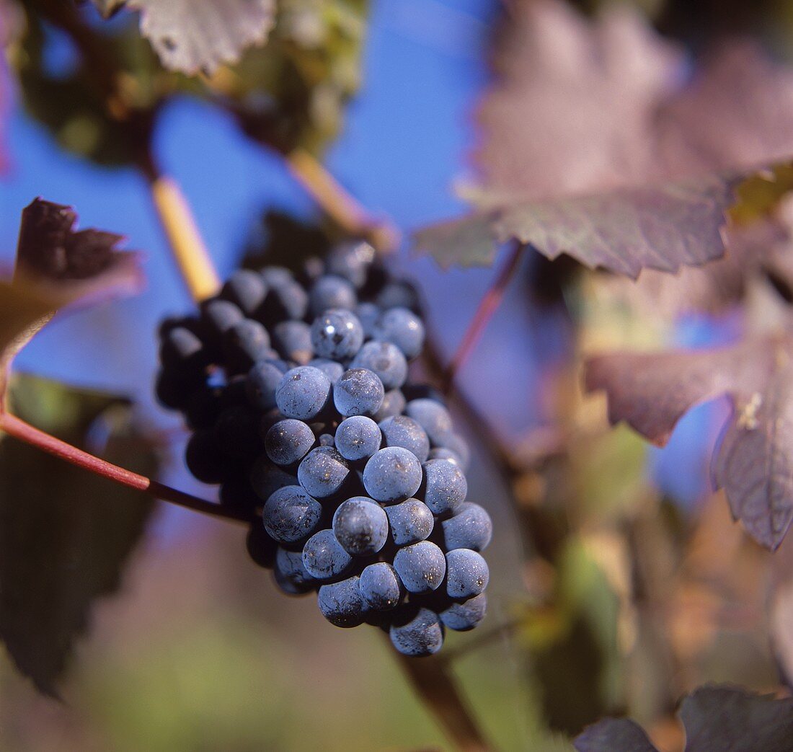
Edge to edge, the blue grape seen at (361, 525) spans 13 mm.
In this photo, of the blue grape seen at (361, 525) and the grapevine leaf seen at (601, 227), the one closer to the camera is the blue grape.
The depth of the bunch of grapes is 245 mm.
